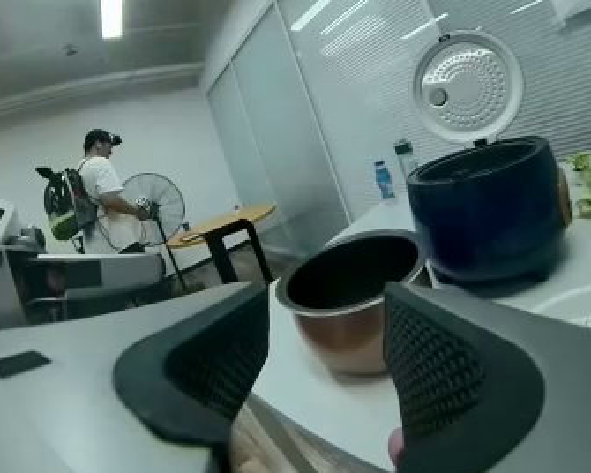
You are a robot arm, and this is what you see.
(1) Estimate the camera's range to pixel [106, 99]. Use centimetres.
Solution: about 299.7 centimetres
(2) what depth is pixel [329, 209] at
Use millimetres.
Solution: about 2247 millimetres
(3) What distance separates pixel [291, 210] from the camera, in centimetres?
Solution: about 278.9 centimetres
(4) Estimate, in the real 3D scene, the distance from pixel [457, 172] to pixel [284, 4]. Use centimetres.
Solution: about 198.7 centimetres
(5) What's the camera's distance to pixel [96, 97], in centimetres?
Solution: about 293.0 centimetres
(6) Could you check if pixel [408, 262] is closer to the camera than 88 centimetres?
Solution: yes
